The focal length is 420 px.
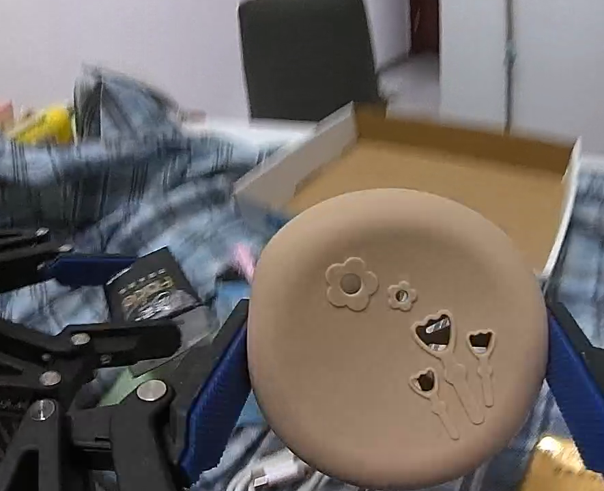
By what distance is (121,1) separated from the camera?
151.7 centimetres

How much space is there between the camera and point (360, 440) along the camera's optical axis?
0.093m

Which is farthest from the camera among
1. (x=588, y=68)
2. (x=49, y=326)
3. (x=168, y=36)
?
(x=168, y=36)

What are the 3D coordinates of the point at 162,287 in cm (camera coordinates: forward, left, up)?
(21.0, 7.3, -2.3)

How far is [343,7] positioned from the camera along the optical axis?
0.956m

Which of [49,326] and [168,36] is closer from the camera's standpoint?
[49,326]

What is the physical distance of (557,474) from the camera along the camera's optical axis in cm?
13.6

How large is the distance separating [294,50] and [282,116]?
0.701 ft

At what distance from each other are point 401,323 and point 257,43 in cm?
110.8

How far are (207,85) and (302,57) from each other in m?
1.208

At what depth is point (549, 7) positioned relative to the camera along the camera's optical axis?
3.158 feet

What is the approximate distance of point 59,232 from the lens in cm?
38.3

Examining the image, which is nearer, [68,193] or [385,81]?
[68,193]

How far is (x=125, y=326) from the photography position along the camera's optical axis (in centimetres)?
17.1

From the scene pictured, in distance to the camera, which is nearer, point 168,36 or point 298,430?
point 298,430

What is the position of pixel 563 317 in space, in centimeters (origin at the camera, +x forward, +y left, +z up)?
(9.3, -6.7, -2.1)

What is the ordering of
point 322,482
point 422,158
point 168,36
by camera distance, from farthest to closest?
point 168,36, point 422,158, point 322,482

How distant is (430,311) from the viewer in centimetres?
9.7

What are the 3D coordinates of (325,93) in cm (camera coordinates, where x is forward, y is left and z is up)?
(113.9, -5.7, 42.8)

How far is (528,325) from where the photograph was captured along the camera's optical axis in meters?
0.092

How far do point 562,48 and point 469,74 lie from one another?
33.9 cm

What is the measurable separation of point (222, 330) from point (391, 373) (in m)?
0.044

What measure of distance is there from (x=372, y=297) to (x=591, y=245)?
265 millimetres
